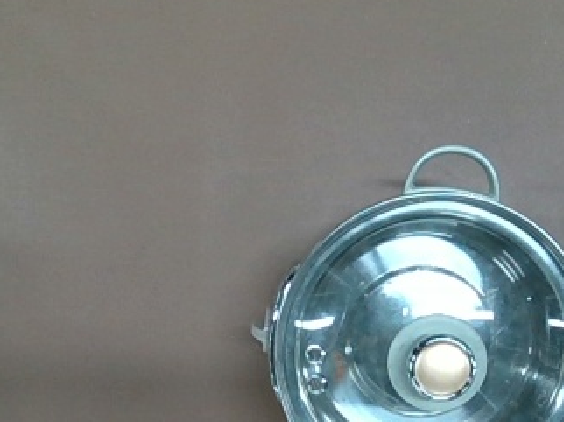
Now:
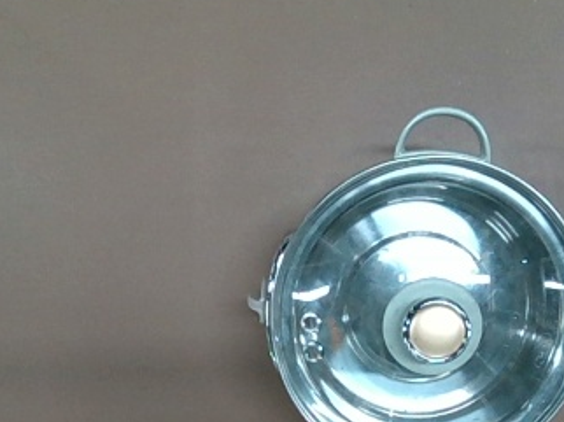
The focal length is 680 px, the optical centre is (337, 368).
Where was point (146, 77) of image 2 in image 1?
[158, 103]
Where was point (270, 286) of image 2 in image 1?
[275, 315]
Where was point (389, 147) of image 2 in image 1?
[398, 182]
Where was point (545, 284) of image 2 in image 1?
[550, 322]
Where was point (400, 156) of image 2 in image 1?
[409, 192]
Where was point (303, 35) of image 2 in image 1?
[316, 68]
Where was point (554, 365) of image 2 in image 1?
[557, 405]
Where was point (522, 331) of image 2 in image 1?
[525, 370]
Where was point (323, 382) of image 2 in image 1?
[324, 415]
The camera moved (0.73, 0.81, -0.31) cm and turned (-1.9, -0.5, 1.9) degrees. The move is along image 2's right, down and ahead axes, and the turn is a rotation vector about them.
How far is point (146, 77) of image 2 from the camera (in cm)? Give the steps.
Match in image 1: (158, 103)
Lens distortion: small
Without the rotation = (158, 103) rotated by (1.9, 0.5, -1.9) degrees = (153, 83)
Parallax in x = 153 - 146 = 7 px, too small to triangulate
Depth by eye ~ 60.6 cm
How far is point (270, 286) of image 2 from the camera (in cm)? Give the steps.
Match in image 1: (275, 315)
Lens distortion: small
Without the rotation = (275, 315) rotated by (1.9, 0.5, -1.9) degrees = (279, 294)
Parallax in x = 279 - 270 = 9 px, too small to triangulate
Depth by eye ~ 53.6 cm
